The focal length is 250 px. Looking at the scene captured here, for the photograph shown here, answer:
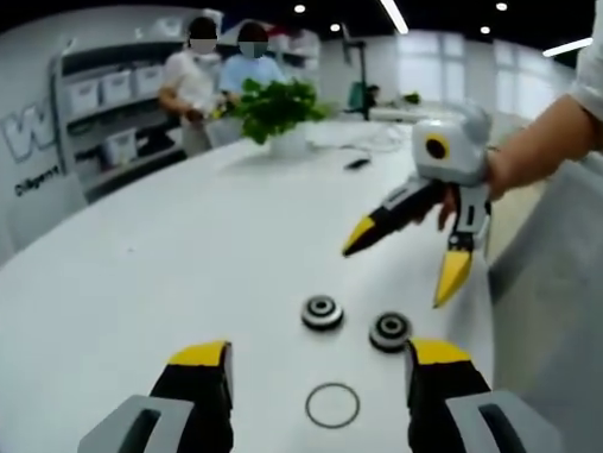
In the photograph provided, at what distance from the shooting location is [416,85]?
161.95 inches

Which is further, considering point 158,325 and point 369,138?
point 369,138

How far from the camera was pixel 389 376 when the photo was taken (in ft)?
0.614

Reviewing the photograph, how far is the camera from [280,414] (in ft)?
0.547

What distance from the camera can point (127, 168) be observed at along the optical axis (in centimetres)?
183.2

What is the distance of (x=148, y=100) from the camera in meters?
1.843

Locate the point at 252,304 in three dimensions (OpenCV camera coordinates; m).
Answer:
(-0.059, 0.093, 0.287)

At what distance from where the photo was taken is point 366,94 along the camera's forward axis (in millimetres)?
1912

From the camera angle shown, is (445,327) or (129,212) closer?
(445,327)

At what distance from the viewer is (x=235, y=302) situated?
0.291 metres

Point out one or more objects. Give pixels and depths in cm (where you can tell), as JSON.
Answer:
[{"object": "green plant", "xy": [274, 109], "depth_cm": 78.1}, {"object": "loose black rubber ring", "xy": [332, 404]}]

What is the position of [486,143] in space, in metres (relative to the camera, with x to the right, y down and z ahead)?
(0.184, -0.084, 0.194)

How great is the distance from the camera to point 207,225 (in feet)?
1.583

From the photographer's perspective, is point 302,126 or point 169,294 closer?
point 169,294

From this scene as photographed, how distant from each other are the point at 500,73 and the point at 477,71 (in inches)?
20.17

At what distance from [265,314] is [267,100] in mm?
713

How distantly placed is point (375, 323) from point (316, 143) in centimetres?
100.6

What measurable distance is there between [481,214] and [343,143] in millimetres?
952
